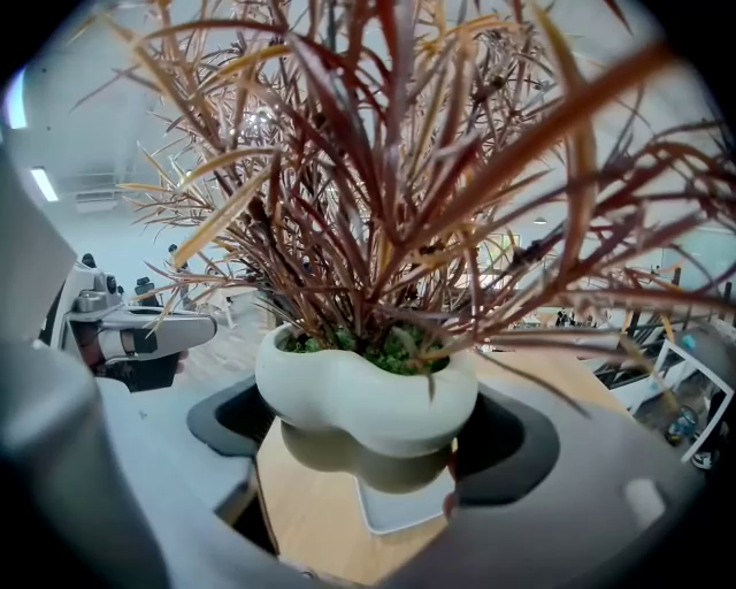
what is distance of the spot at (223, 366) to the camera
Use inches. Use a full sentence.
The spot at (223, 366) is at a depth of 68.6 in.
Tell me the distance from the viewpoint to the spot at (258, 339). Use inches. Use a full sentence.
The spot at (258, 339) is at a depth of 95.4 in.
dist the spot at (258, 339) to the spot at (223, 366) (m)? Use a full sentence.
Taking depth into account, the spot at (258, 339) and the spot at (223, 366) are 0.716 m apart.
